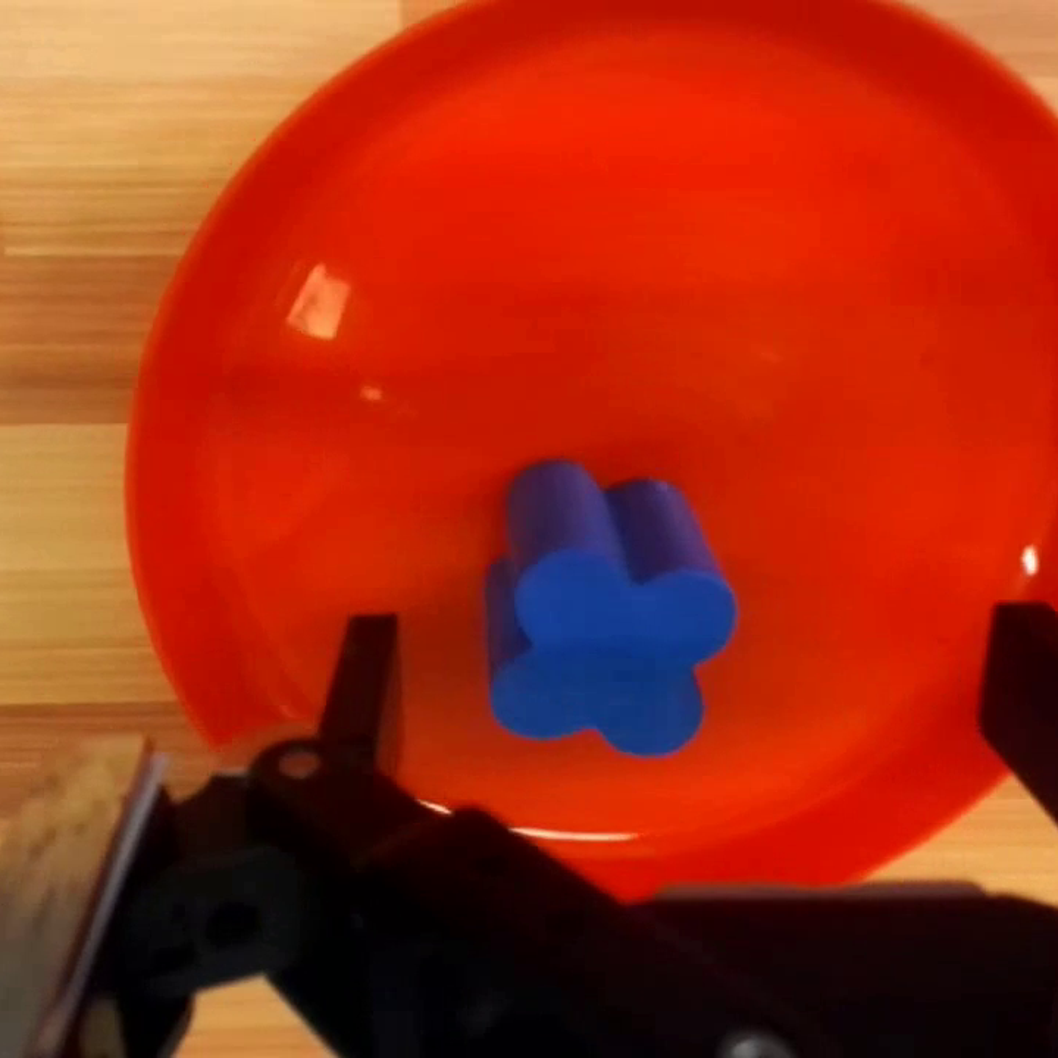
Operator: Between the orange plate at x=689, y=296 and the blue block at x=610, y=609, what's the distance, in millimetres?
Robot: About 64 mm.
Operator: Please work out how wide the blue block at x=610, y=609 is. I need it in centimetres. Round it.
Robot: About 5 cm.
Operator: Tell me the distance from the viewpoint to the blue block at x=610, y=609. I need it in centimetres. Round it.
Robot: About 19 cm.
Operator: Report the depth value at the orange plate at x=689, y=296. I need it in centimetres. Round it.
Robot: About 21 cm.
